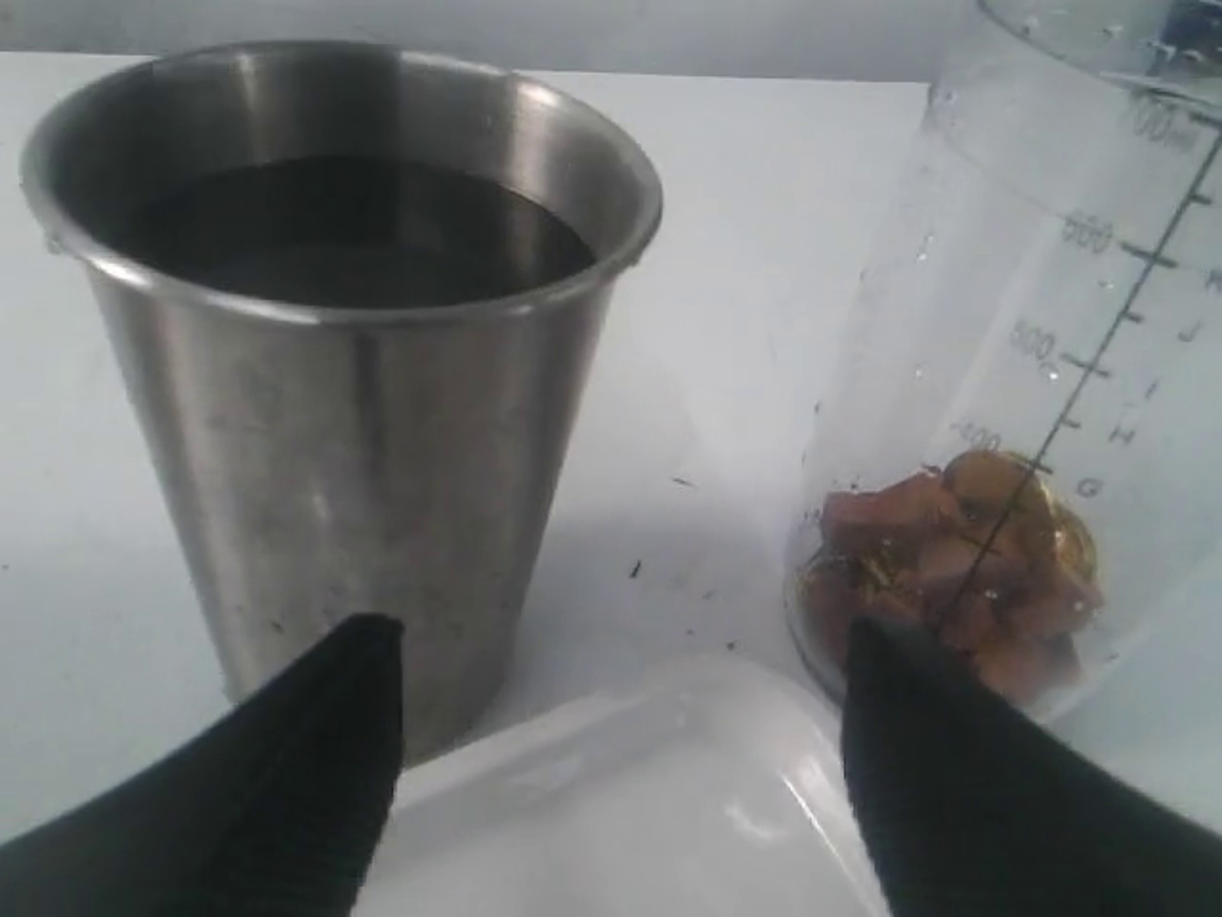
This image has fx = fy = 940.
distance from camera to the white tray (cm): 19.4
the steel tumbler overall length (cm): 10.4
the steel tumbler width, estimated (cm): 7.4
